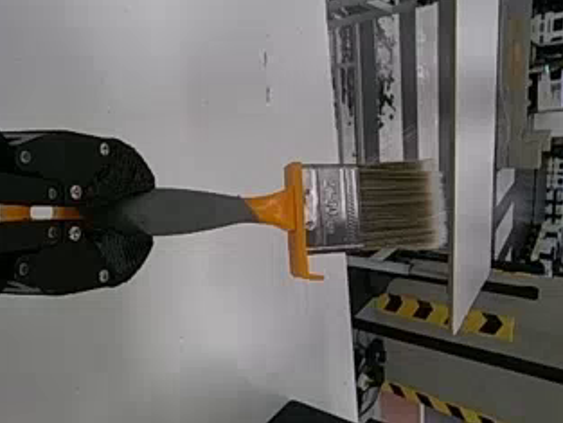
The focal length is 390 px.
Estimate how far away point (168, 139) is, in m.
0.325
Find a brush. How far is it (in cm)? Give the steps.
Position in the image: (346, 207)
Opposite edges: (114, 226), (445, 217)
Size in the image = √((445 − 114)² + (226 − 217)²) = 331 px
Actual size ≈ 17.8 cm
Depth = focal length × actual size ÷ size in the image = 390 × 17.8 ÷ 331 = 21.0 cm
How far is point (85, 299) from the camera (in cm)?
27.9
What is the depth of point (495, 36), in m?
1.374
